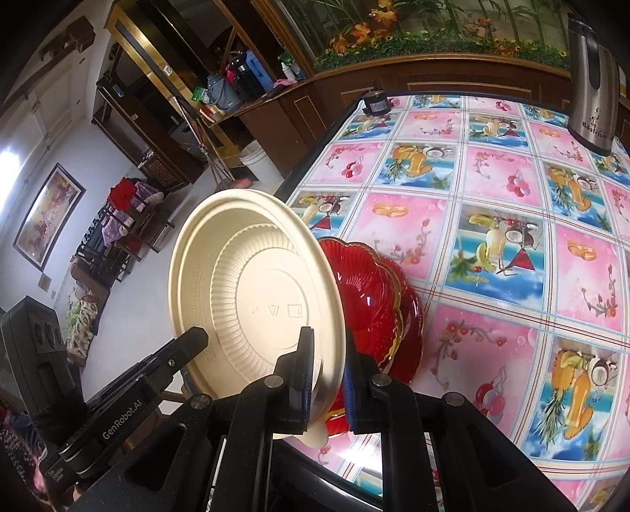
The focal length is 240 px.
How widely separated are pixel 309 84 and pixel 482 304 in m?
1.52

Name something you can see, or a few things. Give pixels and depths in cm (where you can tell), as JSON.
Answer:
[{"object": "steel thermos", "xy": [595, 79]}, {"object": "cream plate", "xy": [256, 299], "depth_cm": 16.8}]

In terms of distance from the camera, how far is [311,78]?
3.652 ft

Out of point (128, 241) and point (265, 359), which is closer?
point (265, 359)

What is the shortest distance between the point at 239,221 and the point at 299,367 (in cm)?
10.2

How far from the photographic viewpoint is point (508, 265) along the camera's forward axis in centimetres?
21.9

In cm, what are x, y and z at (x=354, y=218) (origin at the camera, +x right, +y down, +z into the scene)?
(5.0, -7.8, 35.3)

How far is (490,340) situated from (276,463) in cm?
27.1

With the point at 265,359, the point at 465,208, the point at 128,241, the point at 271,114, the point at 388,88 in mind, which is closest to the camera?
the point at 265,359

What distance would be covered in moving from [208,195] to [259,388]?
10.045 feet

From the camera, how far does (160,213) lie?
2786 mm

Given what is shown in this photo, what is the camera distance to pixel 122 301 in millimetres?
2525

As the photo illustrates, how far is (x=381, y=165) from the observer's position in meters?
0.39

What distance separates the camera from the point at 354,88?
1090 mm

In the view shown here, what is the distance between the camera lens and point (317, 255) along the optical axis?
94 millimetres

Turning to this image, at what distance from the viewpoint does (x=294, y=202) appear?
441mm

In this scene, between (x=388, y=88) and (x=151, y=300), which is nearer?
(x=388, y=88)

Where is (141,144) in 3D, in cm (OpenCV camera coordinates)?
(-328.5, -231.1, 305.6)
